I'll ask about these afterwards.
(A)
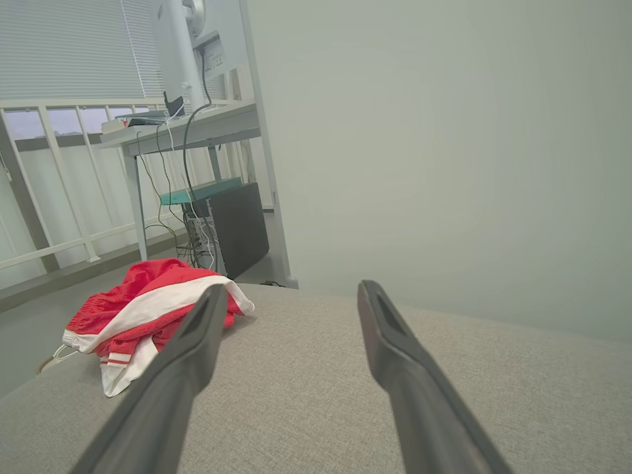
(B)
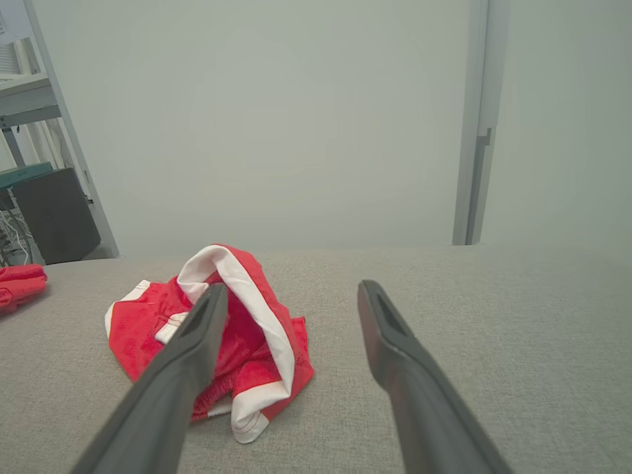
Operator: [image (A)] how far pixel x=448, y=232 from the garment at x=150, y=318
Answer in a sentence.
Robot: A string stretched from pixel x=448, y=232 to the garment at x=150, y=318 would measure 59.4 cm.
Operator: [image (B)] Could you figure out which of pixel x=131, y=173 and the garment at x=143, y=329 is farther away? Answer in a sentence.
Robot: Ranking pixel x=131, y=173 and the garment at x=143, y=329 by depth, the farther comes out as pixel x=131, y=173.
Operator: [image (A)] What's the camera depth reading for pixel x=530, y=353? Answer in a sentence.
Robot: The camera sees pixel x=530, y=353 at a depth of 35.6 cm.
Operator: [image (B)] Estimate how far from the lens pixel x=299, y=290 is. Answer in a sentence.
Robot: The estimated depth of pixel x=299, y=290 from the camera is 40.1 cm.
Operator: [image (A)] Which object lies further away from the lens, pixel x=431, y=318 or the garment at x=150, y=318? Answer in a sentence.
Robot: Checking pixel x=431, y=318 against the garment at x=150, y=318, the farther from the camera turns out to be pixel x=431, y=318.
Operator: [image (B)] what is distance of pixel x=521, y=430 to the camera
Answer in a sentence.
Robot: Measured from the camera, pixel x=521, y=430 is 21.7 cm away.
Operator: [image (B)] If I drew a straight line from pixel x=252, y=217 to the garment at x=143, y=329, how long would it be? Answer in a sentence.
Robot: Taking depth into account, pixel x=252, y=217 and the garment at x=143, y=329 are 59.6 cm apart.
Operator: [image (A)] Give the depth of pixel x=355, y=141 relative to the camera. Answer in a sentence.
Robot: Pixel x=355, y=141 has a depth from the camera of 76.3 cm.
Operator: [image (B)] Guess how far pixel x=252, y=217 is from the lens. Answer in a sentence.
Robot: Looking through the camera, pixel x=252, y=217 is about 86.0 cm away.
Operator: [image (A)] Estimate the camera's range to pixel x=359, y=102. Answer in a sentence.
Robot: From where the picture was taken, pixel x=359, y=102 is about 73.3 cm away.
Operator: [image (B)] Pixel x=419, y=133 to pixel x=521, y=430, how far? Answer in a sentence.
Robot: Between pixel x=419, y=133 and pixel x=521, y=430, the distance is 63.8 cm.
